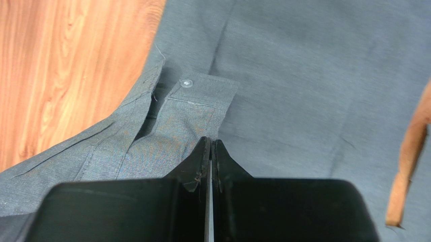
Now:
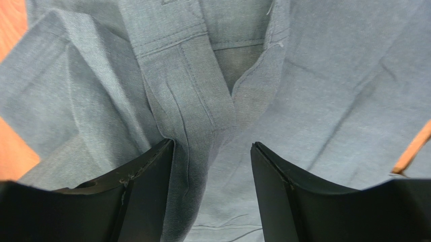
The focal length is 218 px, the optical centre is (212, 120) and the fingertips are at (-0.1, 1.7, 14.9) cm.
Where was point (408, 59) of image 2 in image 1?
[358, 134]
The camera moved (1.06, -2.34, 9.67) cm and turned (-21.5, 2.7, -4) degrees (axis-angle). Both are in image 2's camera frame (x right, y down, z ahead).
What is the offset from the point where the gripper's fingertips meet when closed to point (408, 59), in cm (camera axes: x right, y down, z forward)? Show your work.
In image 1: (358, 134)
Lens distortion: small
Corrected for the turn = (358, 134) rotated by (21.5, -2.7, 4) degrees = (350, 61)
Parallax in x = 350 - 408 = -58 px
Pixels from centre = 350 - 212 = 138 px
Depth = (focal length * move right - pixels from centre * move ahead) / parallax = (218 * 1.06 - 138 * 9.67) / (-58) = (231.08 - 1334.46) / (-58) = -1103.38 / (-58) = 19.0 cm
Right of the camera ≈ 17.3 cm
Down from the camera ≈ -5.3 cm
From the fingertips = (right, down, depth) - fingertips = (17.3, -5.3, 19.0) - (-0.1, 1.7, 14.9) = (17.4, -7.0, 4.1) cm
Between the fingers? no
